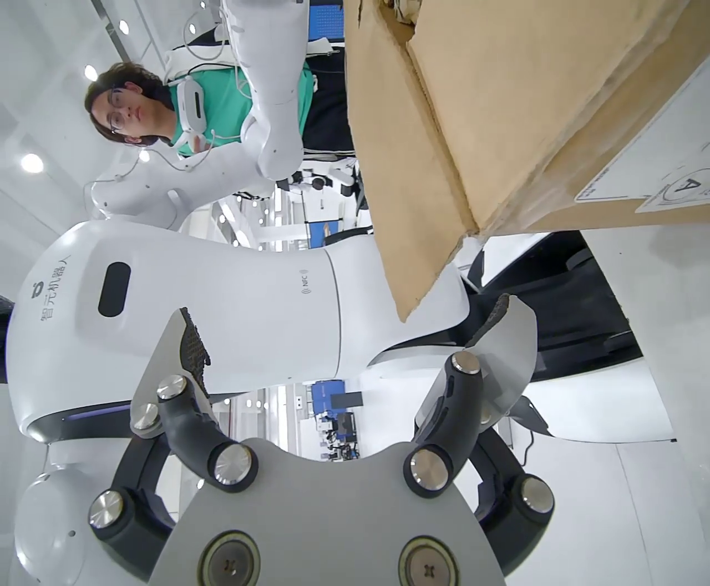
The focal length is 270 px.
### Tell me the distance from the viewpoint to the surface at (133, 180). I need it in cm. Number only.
43

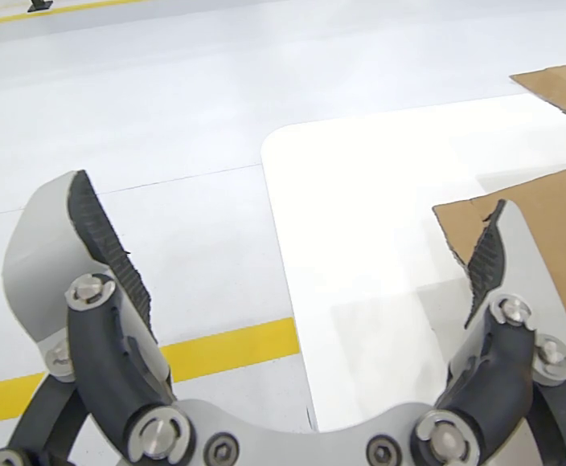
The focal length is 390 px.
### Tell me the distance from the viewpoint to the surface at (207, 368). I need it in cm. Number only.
100

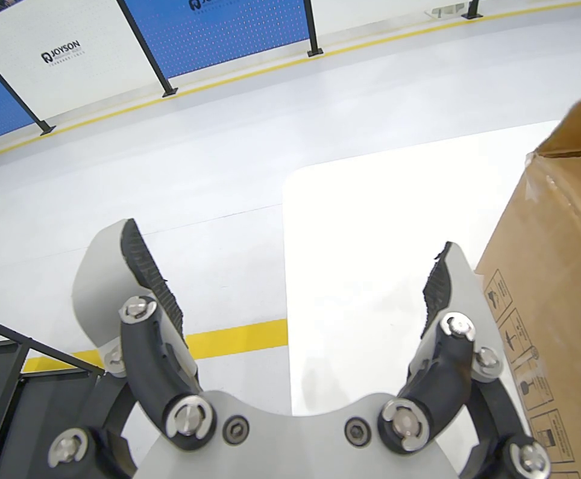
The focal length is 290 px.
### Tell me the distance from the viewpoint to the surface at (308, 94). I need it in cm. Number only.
207

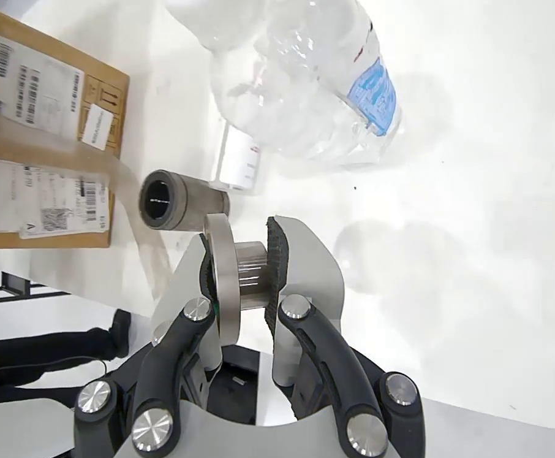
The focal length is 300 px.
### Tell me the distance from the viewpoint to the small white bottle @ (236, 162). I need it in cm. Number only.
25

